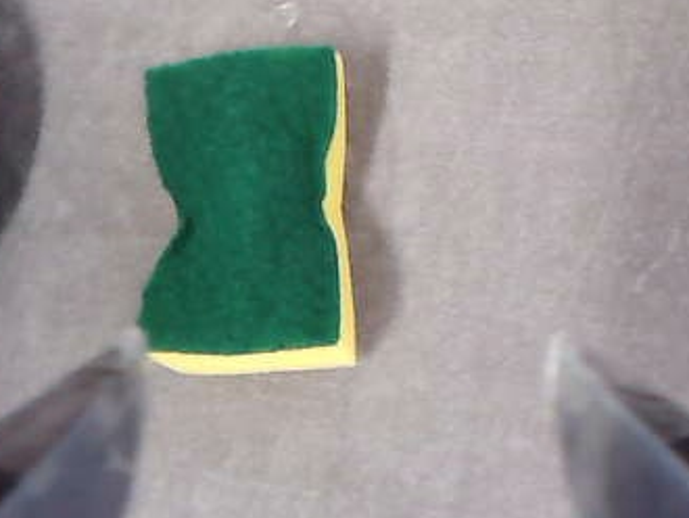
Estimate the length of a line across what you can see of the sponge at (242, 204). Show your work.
True span ≈ 10.2 cm
Edge pixels: (236, 53), (249, 370)
Apparent span = √((249 - 236)² + (370 - 53)²) = 317 px
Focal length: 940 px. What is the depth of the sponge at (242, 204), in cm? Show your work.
Distance from the camera = focal length · true span / apparent span = 940 · 10.2 / 317 = 30.2 cm
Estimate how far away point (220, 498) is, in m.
0.303
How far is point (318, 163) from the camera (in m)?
0.302
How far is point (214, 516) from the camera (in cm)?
30.1
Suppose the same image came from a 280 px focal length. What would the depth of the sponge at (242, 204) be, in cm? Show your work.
Distance from the camera = focal length · true span / apparent span = 280 · 10.2 / 317 = 9.0 cm
